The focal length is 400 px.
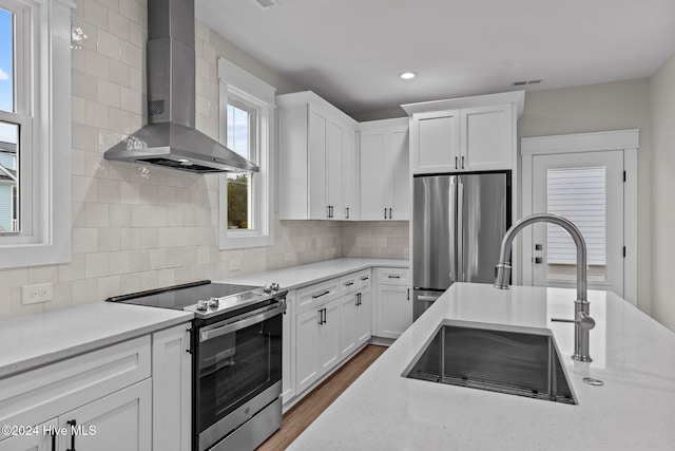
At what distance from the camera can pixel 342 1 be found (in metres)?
2.56

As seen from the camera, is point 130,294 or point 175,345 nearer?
point 175,345

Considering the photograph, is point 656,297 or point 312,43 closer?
point 312,43

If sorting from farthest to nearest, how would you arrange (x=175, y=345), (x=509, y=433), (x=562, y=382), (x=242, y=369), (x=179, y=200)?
1. (x=179, y=200)
2. (x=242, y=369)
3. (x=175, y=345)
4. (x=562, y=382)
5. (x=509, y=433)

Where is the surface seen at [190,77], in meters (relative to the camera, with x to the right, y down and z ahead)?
(-0.90, -0.91, 2.43)

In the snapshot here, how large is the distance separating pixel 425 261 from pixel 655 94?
2662 mm

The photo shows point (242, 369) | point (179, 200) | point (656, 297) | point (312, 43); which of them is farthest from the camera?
point (656, 297)

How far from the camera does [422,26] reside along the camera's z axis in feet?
9.52

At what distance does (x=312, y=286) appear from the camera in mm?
3025

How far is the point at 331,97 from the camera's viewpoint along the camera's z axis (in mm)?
4543

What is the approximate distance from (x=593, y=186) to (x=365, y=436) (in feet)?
13.9

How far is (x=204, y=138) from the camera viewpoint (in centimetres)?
232

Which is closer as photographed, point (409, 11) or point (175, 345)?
point (175, 345)

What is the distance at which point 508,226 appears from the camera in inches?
143

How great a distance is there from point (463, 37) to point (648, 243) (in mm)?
2772

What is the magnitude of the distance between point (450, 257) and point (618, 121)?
86.1 inches

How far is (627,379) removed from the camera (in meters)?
1.04

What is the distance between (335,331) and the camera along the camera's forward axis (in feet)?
11.4

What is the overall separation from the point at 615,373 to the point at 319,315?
2.26m

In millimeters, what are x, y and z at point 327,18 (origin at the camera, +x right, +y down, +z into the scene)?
(-70, -1454, 2779)

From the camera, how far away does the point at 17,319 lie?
5.67ft

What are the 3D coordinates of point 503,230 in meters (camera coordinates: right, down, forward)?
(1.53, 0.05, 3.64)

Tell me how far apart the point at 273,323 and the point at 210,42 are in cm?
204
